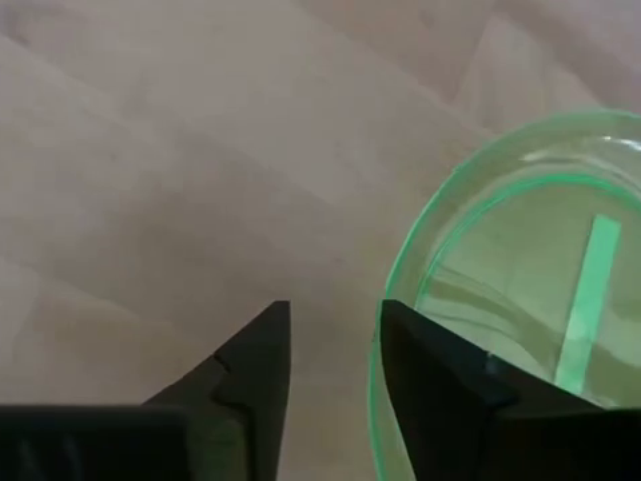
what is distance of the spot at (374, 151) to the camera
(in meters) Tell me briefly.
The camera sees the spot at (374, 151) at a depth of 0.14 m.
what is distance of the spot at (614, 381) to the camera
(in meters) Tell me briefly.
The camera sees the spot at (614, 381) at a depth of 0.17 m.
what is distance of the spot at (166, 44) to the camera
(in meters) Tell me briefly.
The camera sees the spot at (166, 44) at a depth of 0.11 m.
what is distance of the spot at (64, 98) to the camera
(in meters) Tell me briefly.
The camera sees the spot at (64, 98) at a depth of 0.11 m.
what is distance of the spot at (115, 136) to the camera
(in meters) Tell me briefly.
The camera sees the spot at (115, 136) at a depth of 0.11 m.
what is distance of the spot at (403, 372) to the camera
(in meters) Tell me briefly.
The camera sees the spot at (403, 372) at a depth of 0.09 m.
